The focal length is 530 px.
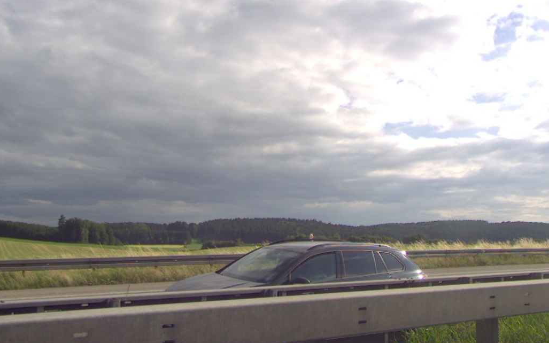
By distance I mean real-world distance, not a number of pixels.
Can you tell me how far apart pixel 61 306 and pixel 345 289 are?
22.3 feet

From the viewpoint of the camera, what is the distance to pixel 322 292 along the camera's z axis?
508 centimetres

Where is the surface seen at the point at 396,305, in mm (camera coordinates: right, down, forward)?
(1882, 2017, 8233)

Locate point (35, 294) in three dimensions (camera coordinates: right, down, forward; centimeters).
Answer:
(-528, 260, 1106)

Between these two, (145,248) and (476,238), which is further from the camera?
(476,238)

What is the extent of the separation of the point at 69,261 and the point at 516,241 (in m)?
23.3

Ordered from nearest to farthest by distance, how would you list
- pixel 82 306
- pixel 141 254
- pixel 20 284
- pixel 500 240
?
pixel 82 306 < pixel 20 284 < pixel 141 254 < pixel 500 240

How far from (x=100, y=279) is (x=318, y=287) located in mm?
11471

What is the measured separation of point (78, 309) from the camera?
9535 millimetres

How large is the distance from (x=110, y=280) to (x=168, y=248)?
289cm

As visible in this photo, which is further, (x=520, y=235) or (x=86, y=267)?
(x=520, y=235)

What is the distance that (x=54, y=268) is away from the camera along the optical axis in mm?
14467

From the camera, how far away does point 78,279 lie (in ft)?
47.8

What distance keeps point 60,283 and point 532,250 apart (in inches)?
964

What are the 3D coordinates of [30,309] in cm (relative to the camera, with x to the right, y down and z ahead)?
(-463, 250, 949)

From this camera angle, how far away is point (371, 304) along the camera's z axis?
793cm

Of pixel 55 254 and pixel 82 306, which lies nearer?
pixel 82 306

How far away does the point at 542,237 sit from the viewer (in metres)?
30.4

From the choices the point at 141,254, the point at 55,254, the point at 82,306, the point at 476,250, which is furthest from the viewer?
the point at 476,250

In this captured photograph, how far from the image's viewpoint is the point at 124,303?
10.4 metres

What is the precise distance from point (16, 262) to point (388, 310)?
34.9 ft

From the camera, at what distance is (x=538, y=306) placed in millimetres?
3360

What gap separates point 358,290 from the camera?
212 inches
